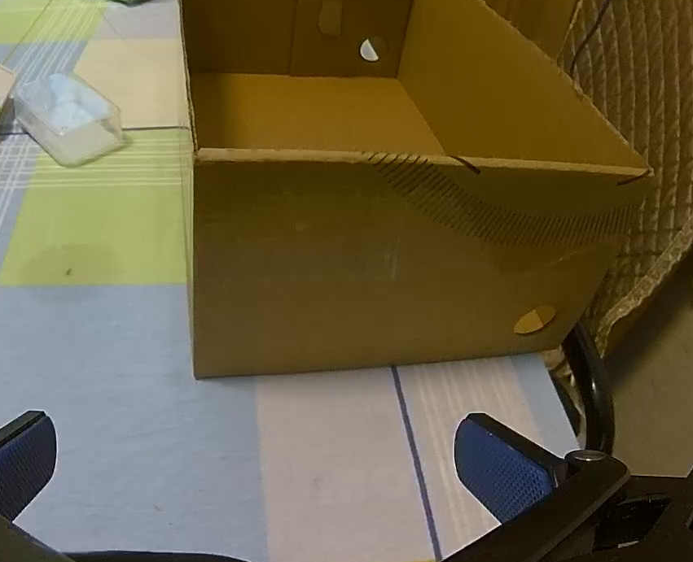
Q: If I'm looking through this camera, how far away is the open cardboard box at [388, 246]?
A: 25.8 centimeters or so.
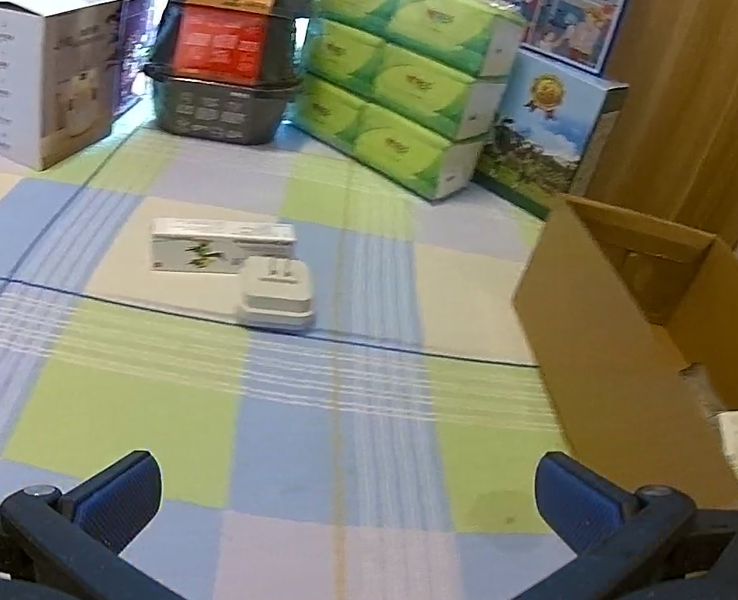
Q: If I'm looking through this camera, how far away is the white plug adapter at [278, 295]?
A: 45.3 centimeters or so.
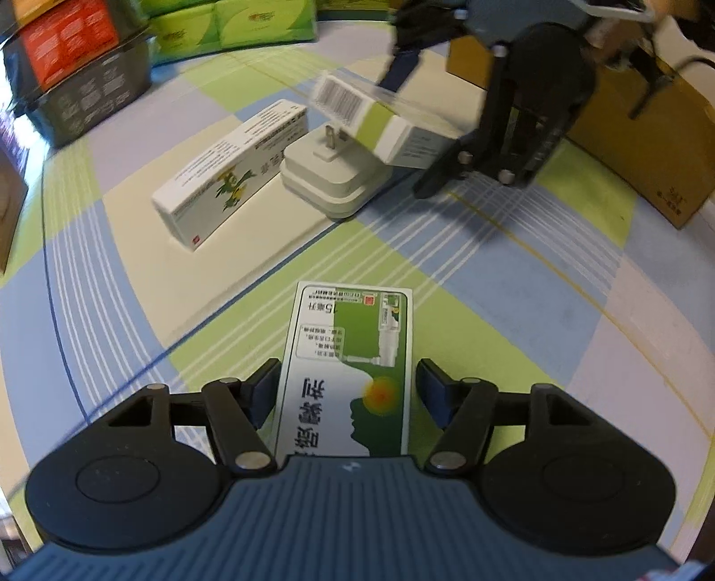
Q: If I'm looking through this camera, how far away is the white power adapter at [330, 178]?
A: 19.5 centimeters or so.
